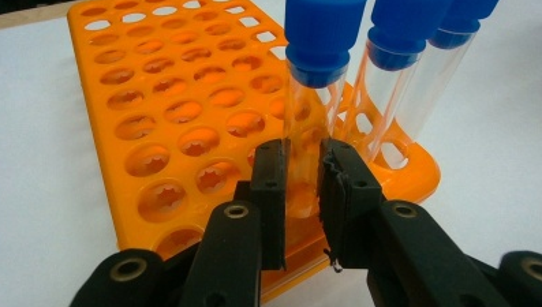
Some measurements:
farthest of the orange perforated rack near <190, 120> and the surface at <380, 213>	the orange perforated rack near <190, 120>
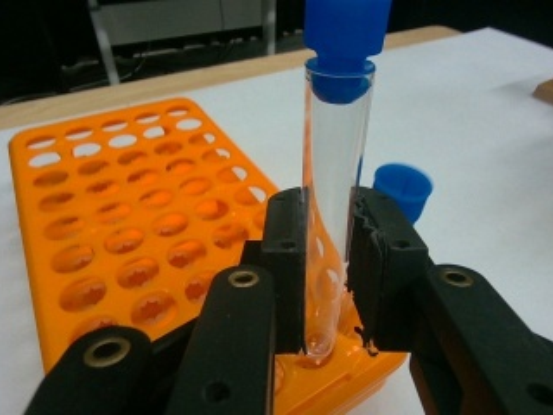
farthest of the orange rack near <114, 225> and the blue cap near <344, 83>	the orange rack
